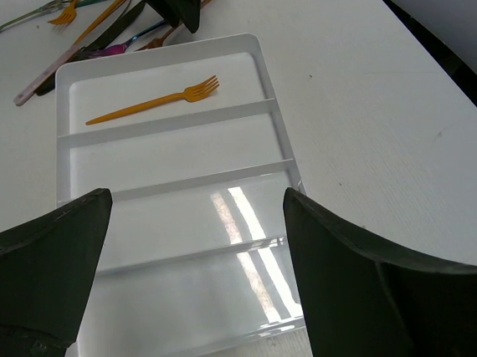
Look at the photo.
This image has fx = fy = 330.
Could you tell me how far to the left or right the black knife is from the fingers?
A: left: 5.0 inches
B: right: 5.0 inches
A
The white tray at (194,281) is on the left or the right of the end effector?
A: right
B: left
B
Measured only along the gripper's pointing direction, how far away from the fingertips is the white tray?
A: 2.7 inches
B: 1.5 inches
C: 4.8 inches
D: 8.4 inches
B
